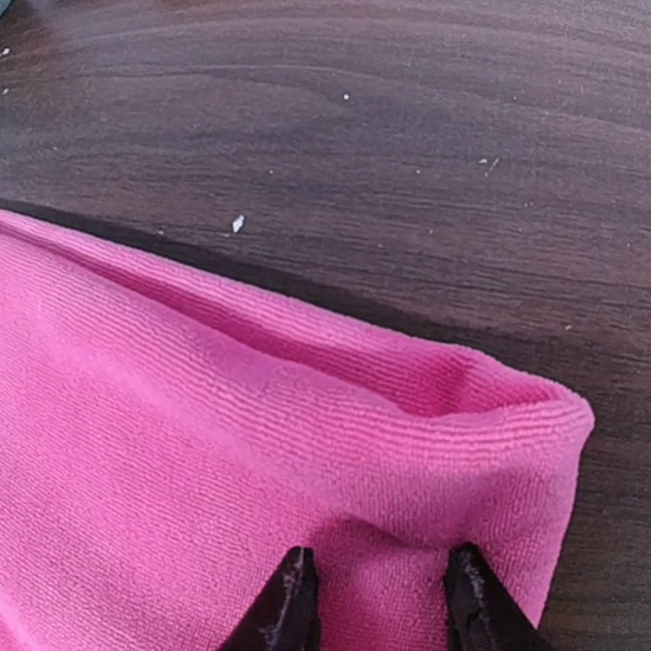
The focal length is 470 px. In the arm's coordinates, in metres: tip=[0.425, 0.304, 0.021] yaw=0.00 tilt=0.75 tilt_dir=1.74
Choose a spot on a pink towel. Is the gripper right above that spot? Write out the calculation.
Pink towel: pixel (147, 422)
Spot straight below the gripper: (382, 565)
Error right in the image ≈ -0.059 m
Error up in the image ≈ 0.032 m
Image right, in the arm's axes = (cos(yaw), sin(yaw)) = (cos(0.00), sin(0.00)) = (1.000, 0.000)
Image up, in the arm's axes = (-sin(yaw), cos(yaw)) = (0.000, 1.000)
Move = error right × image right + error up × image up = -0.059 × (1.000, 0.000) + 0.032 × (0.000, 1.000) = (-0.059, 0.032) m
Goal = tip + move = (0.425, 0.304) + (-0.059, 0.032) = (0.366, 0.336) m
Length of the move = √((-0.059)² + 0.032²) = 0.067 m
Lined up (within 0.02 m)? 0.067 ≥ 0.02, so no
